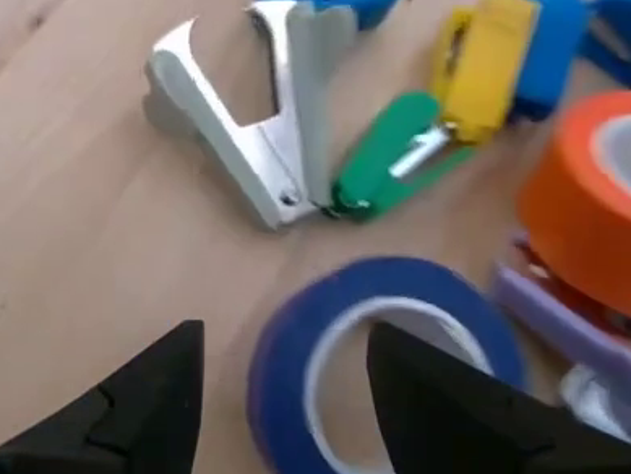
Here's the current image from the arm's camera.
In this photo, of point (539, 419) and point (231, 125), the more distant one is point (231, 125).
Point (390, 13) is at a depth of 0.169 m.
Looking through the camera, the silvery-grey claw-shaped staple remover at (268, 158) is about 0.131 m away.
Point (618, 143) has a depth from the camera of 0.143 m.
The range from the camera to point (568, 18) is 0.159 m.
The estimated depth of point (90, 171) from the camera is 0.132 m.
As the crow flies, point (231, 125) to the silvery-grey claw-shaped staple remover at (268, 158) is 0.012 m.
